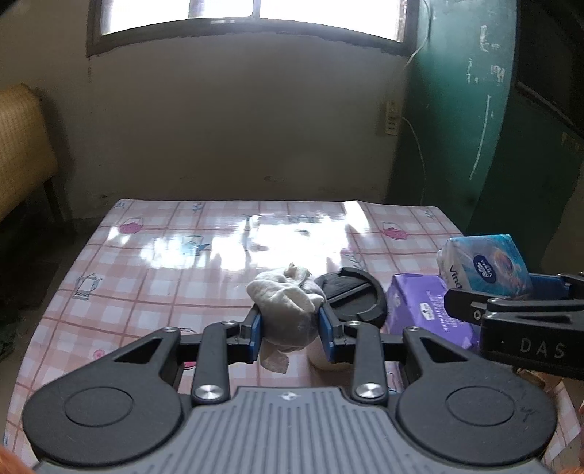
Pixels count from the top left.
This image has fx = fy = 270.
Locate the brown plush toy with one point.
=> The camera can't see the brown plush toy from here.
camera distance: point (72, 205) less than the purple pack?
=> no
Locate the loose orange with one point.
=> I don't see any loose orange in this image.
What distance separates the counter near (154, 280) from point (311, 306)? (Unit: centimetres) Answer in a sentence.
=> The counter near (154, 280) and point (311, 306) are 35cm apart.
